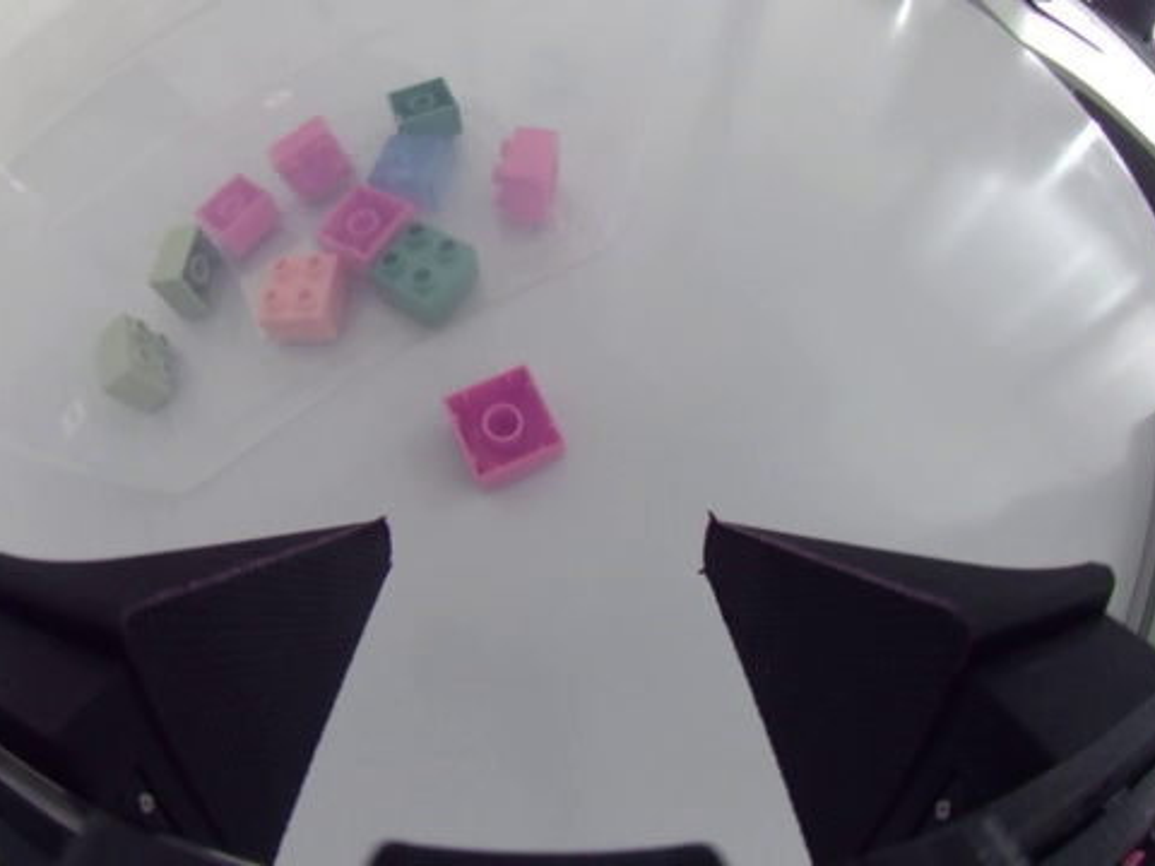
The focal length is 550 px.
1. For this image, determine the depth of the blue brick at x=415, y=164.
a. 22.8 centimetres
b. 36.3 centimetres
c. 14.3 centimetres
a.
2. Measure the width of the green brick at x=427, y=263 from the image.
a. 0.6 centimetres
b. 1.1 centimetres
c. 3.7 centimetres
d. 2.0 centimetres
c.
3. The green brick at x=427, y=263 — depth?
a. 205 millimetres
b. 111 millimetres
a.
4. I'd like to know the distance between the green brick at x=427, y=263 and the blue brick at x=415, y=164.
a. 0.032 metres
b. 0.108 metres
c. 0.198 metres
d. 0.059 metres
d.
